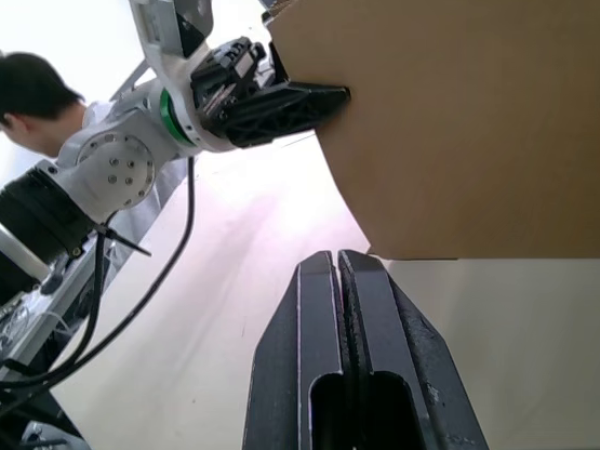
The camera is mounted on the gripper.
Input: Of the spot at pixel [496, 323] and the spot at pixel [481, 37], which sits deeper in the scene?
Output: The spot at pixel [496, 323].
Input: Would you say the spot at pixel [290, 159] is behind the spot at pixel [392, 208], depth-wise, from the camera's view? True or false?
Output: True.
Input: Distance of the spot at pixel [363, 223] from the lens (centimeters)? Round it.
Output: 26 cm.
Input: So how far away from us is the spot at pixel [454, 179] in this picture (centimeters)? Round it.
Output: 20 cm.
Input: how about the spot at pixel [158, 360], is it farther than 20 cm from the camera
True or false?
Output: True.
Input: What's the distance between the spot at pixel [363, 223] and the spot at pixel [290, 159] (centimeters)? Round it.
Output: 23 cm.
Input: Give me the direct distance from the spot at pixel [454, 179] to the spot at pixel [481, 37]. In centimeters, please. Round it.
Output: 7 cm.
